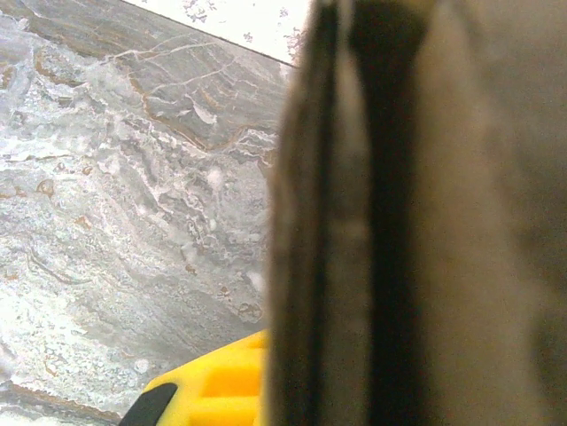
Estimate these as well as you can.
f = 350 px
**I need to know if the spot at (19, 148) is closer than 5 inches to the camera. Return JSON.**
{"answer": false}

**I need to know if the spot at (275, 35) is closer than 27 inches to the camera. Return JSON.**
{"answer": true}

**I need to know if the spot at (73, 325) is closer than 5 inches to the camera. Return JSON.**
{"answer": false}

